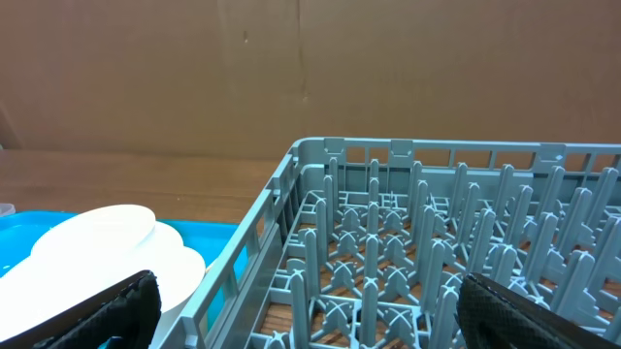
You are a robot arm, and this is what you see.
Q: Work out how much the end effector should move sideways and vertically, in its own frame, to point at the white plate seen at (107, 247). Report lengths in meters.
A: left 0.22m, down 0.14m
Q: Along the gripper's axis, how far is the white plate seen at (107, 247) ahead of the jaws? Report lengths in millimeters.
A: 198mm
